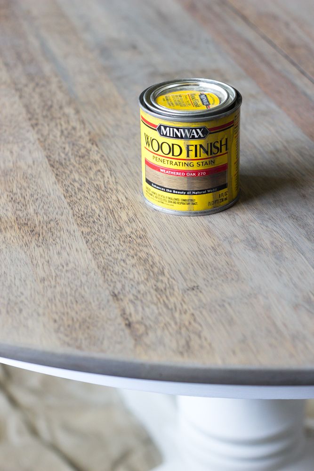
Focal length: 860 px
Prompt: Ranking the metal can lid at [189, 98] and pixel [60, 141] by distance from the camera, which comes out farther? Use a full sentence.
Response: From the camera's viewpoint, the farther of the metal can lid at [189, 98] and pixel [60, 141] is pixel [60, 141].

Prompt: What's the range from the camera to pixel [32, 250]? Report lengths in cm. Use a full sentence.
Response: Looking through the camera, pixel [32, 250] is about 61.9 cm away.

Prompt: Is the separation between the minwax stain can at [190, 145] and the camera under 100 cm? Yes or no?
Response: Yes.

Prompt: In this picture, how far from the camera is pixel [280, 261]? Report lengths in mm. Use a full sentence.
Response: Looking through the camera, pixel [280, 261] is about 600 mm away.

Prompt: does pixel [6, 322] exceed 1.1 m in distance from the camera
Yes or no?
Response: No.

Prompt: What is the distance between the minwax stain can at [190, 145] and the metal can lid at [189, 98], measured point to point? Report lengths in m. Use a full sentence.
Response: The vector from the minwax stain can at [190, 145] to the metal can lid at [189, 98] has a length of 0.041 m.

